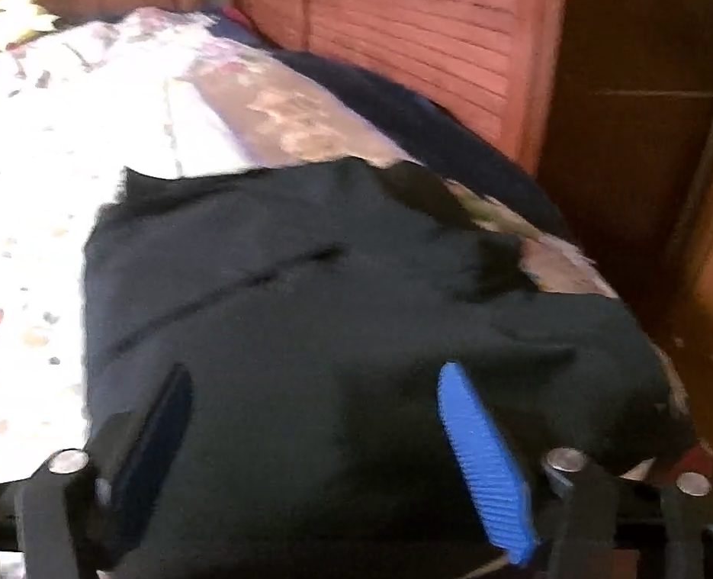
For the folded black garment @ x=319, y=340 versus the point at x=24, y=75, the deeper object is the point at x=24, y=75.
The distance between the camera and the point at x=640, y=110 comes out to 51.6 centimeters.
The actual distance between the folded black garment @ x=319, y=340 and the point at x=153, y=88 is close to 73.9 centimeters.
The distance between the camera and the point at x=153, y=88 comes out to 71.8 centimeters.
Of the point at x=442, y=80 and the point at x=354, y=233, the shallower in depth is the point at x=354, y=233.
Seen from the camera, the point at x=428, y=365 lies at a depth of 16.7 centimeters.
